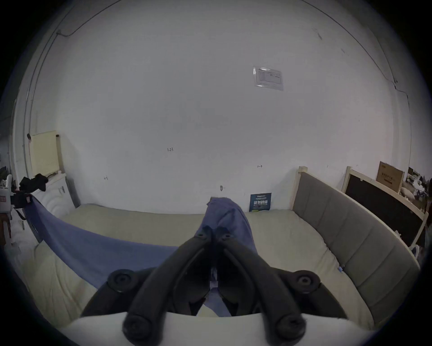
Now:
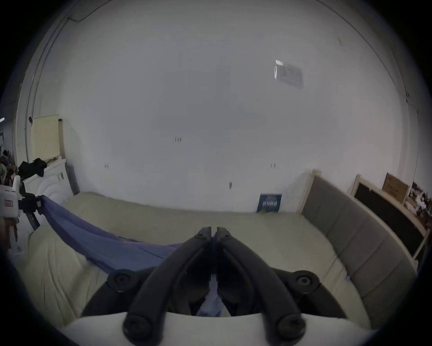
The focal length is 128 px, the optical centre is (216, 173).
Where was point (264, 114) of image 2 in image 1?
[247, 119]
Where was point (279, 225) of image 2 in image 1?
[270, 222]
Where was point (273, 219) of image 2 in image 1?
[265, 217]
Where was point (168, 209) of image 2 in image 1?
[165, 214]
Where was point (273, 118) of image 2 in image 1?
[256, 122]
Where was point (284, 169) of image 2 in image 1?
[270, 169]
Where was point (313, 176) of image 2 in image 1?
[300, 173]
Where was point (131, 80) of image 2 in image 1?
[123, 96]
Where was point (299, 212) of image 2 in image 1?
[290, 209]
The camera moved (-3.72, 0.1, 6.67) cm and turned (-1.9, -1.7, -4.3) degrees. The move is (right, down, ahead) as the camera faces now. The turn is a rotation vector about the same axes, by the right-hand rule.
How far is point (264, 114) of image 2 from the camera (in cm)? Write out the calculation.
Same point in image 1: (247, 119)
Lens distortion: too large to triangulate
Depth ~ 67.5 cm
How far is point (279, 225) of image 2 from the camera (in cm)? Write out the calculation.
Same point in image 1: (270, 222)
Lens distortion: too large to triangulate
Depth ~ 69.5 cm
